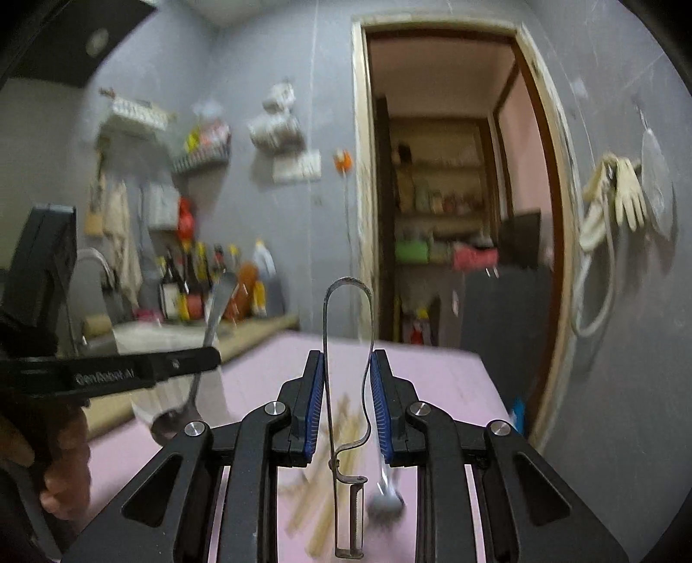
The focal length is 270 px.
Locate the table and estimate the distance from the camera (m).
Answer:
(432, 381), 0.413 m

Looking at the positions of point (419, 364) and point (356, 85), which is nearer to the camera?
point (419, 364)

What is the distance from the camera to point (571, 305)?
25.09 inches

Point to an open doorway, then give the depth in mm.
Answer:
(445, 195), 1900 mm

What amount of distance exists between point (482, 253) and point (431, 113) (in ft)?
3.984

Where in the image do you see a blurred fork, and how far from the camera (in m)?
(384, 502), 0.179 m

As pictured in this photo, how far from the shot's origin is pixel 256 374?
0.451 metres

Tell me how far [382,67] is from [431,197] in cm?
117.6

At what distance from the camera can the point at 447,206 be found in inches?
74.75

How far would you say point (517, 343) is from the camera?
1.038 meters

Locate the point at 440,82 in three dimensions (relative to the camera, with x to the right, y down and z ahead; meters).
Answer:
(0.820, -1.741, 1.627)

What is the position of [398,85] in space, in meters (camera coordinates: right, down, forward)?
(0.472, -1.721, 1.730)

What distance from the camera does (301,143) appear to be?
0.792 m

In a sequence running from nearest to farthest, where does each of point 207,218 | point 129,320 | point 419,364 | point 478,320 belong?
point 419,364 < point 129,320 < point 207,218 < point 478,320

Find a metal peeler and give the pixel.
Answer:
[348, 285]

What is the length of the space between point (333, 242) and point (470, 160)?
1653 mm

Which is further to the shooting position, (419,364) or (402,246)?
(402,246)

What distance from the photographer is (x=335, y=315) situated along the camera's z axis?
860 mm

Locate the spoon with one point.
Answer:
(212, 320)

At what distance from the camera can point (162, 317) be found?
31.21 inches

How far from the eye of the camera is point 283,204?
2.803ft

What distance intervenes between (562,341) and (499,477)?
950 millimetres
